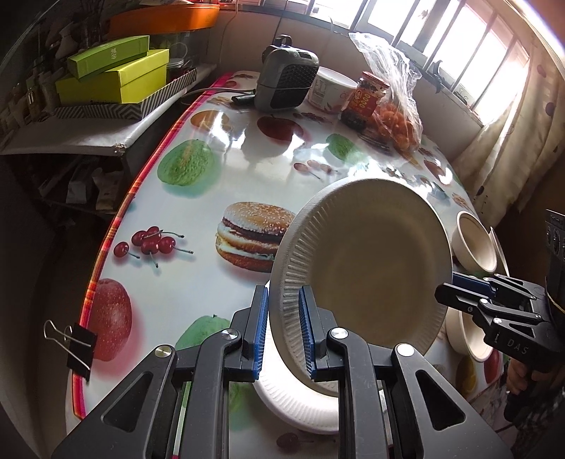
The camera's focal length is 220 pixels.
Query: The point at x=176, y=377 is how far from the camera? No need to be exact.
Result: 0.06 m
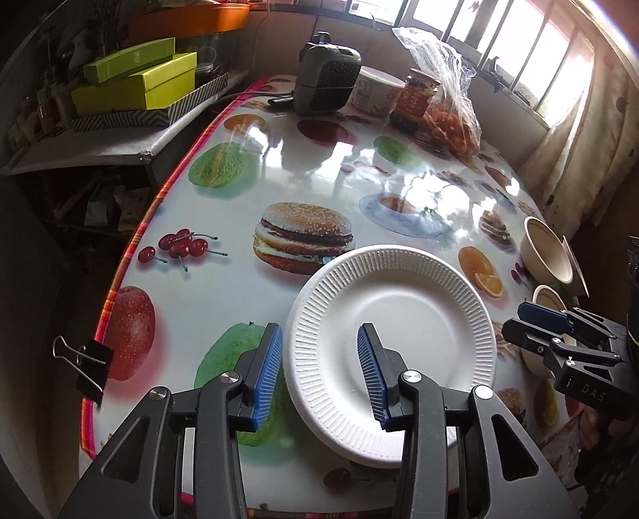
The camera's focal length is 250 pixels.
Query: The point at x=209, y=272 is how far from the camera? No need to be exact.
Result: 0.19 m
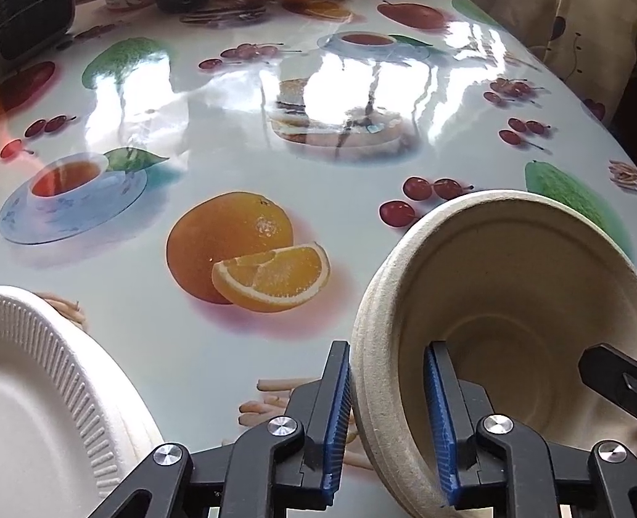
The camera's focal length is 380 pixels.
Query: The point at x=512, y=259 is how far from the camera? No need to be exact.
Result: 0.14 m
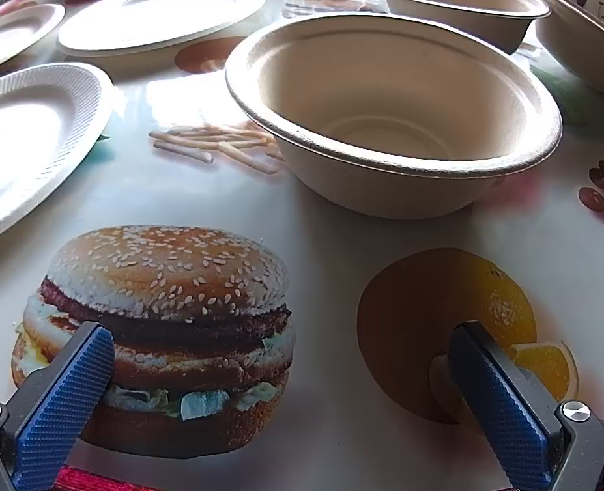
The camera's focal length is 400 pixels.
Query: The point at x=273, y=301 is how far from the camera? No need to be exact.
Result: 0.13 m
